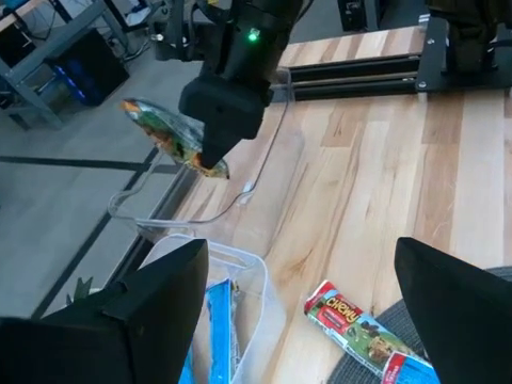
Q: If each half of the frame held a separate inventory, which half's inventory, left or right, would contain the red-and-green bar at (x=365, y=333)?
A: right
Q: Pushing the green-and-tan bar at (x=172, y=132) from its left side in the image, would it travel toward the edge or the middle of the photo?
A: the middle
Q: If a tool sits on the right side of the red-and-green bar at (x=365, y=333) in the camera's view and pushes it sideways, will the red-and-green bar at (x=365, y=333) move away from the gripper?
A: no
